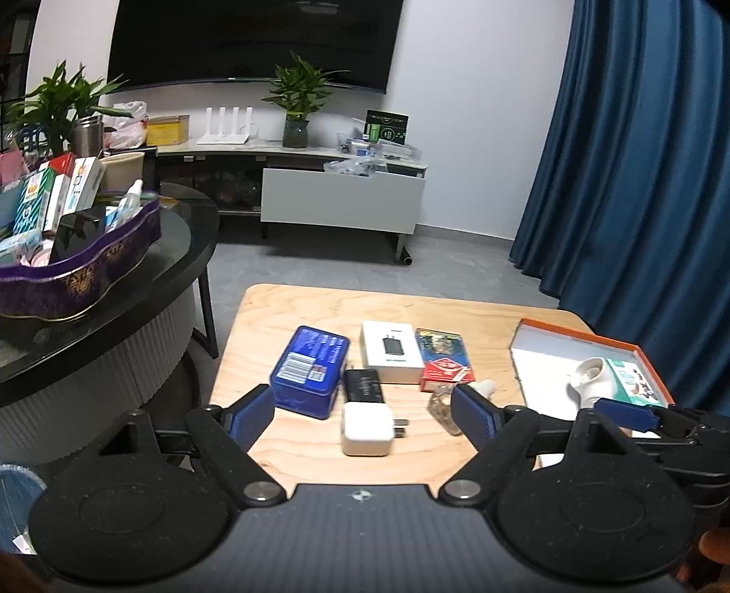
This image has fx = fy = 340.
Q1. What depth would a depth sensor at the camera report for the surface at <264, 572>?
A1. around 3.8cm

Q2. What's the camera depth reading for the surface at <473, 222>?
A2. around 174.3cm

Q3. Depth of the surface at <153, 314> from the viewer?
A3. around 31.4cm

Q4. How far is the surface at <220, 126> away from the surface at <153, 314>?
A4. around 129.7cm

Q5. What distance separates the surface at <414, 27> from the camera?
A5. around 111.8cm

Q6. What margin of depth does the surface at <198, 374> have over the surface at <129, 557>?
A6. around 70.8cm

